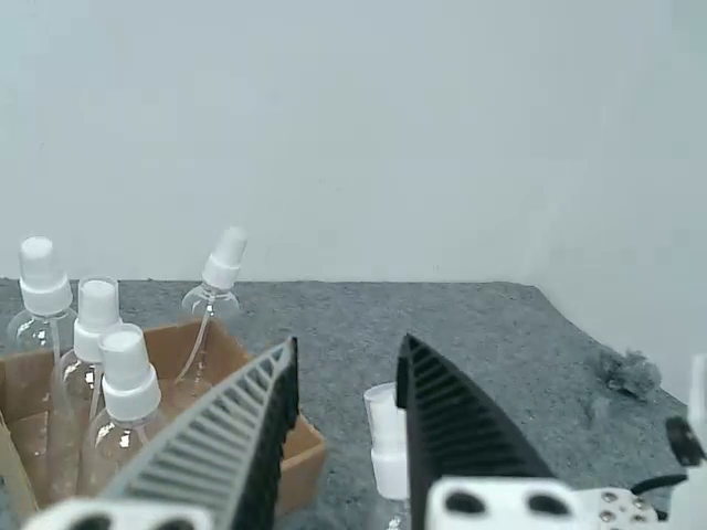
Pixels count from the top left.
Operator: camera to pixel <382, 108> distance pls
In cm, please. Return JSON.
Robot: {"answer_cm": 59.7}
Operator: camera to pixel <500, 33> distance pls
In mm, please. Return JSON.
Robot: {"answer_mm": 601}
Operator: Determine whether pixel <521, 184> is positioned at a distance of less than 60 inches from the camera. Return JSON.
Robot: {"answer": true}
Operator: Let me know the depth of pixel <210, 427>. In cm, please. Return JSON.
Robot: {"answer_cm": 9.2}
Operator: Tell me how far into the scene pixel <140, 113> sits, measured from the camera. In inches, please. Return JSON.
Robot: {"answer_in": 19.7}
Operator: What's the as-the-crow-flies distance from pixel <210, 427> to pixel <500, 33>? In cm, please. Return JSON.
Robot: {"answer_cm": 63.1}
